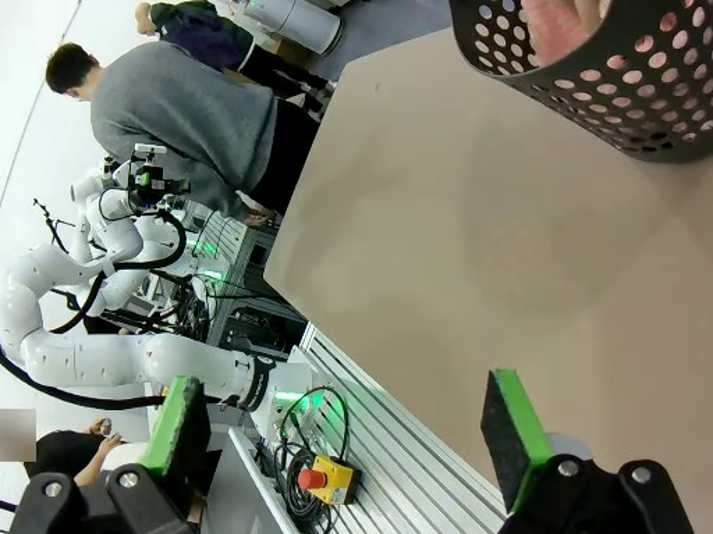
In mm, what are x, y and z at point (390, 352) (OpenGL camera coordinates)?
(49, -121, -704)

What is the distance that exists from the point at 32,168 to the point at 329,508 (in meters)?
4.002

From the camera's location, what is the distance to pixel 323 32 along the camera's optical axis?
151.99 inches

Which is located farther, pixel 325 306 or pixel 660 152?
pixel 325 306

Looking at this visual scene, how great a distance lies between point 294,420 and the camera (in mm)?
1092

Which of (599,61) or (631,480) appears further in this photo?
(599,61)

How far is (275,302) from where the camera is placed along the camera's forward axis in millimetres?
2275

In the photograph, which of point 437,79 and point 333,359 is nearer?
point 437,79

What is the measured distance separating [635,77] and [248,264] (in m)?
2.009

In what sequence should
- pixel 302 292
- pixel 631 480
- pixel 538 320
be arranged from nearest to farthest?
pixel 631 480
pixel 538 320
pixel 302 292

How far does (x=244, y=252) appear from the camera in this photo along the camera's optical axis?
2.030m

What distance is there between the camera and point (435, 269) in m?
0.678

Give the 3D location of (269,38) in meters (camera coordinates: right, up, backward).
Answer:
(-0.764, 2.056, -4.160)

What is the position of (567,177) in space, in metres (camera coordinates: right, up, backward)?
(0.233, 0.097, -0.517)

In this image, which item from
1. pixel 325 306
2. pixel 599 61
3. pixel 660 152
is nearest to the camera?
pixel 599 61

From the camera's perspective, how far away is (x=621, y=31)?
0.251 meters

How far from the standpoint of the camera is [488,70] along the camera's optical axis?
370 millimetres

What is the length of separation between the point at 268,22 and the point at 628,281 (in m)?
3.941

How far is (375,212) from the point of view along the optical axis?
0.864 metres

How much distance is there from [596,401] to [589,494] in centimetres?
35.6

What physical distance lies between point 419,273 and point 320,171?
526 mm

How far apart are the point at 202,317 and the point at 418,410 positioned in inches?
72.62

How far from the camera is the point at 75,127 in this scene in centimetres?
365.0
